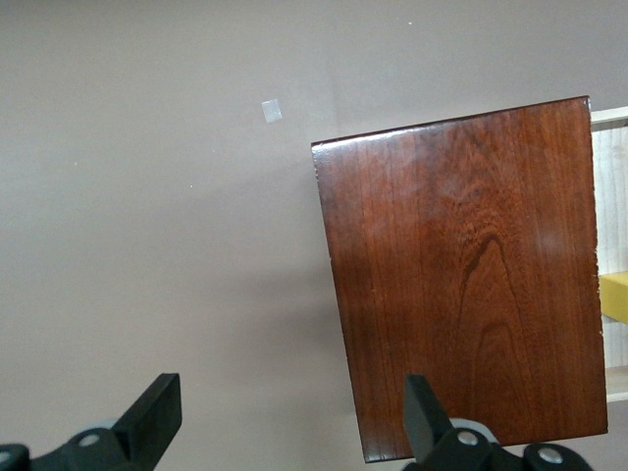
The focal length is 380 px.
Depth-wise, along the approach, the yellow block lies in front of the fingers by eleven inches.
Measured left/right from the fingertips, the yellow block sits fourteen inches to the right.
